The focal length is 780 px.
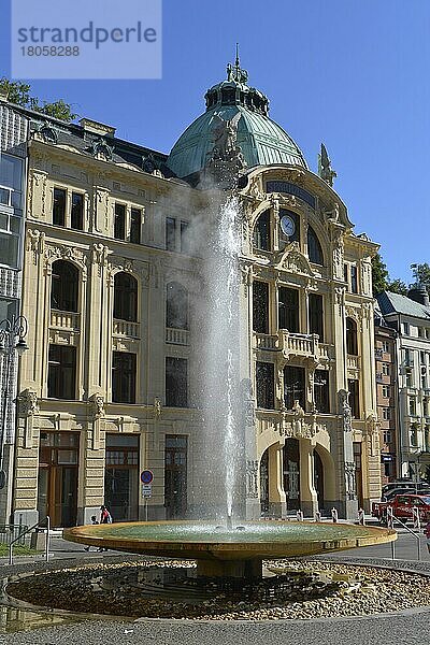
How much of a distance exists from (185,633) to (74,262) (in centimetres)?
2794

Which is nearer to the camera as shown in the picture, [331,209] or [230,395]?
[230,395]

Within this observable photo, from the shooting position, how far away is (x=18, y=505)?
34.1 meters

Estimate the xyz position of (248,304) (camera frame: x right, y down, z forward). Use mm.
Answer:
(1934, -1013, 44688)

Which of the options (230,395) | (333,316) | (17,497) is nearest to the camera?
(17,497)

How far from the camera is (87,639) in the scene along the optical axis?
11.6 meters

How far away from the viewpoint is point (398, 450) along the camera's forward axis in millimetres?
67312

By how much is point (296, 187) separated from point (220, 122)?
6188 millimetres

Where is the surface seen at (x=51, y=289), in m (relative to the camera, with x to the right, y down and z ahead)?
(-7.80, -1.56, 37.22)

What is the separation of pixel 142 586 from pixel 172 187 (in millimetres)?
28881

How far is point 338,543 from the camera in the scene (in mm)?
14977

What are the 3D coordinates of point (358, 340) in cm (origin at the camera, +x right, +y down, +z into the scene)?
(984, 122, 5362)

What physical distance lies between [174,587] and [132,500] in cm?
2303

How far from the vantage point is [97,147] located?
41156 mm

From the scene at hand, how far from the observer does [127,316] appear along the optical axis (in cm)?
4044

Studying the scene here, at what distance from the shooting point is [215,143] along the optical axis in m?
45.8

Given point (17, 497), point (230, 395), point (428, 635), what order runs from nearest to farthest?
point (428, 635), point (17, 497), point (230, 395)

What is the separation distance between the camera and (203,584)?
1648 centimetres

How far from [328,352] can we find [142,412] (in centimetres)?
1524

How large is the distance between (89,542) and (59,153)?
26192 mm

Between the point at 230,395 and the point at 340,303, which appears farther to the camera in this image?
the point at 340,303

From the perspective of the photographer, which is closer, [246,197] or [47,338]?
[47,338]

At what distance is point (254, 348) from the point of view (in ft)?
147
